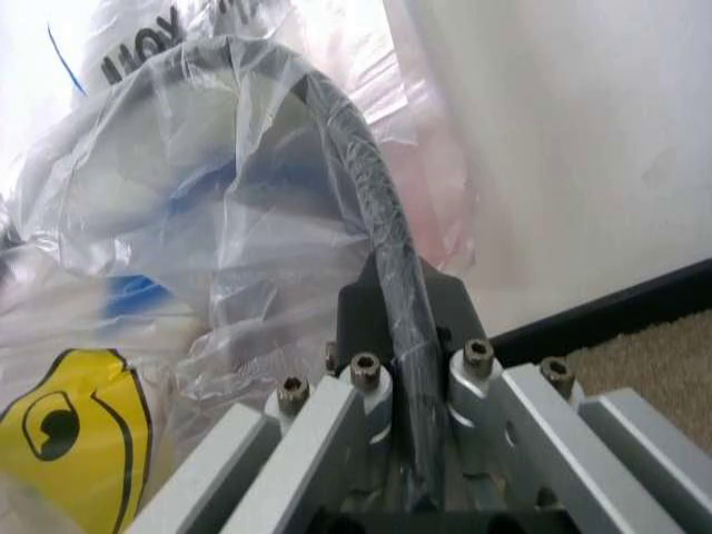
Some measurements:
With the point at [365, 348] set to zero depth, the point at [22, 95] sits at 33.1 cm.
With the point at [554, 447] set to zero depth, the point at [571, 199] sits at 31.7 cm.
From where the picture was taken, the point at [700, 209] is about 36.5 cm away.
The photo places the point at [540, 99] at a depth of 34.7 cm.
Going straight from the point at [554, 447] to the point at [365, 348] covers 4.7 cm.
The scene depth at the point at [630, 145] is 35.1 cm.
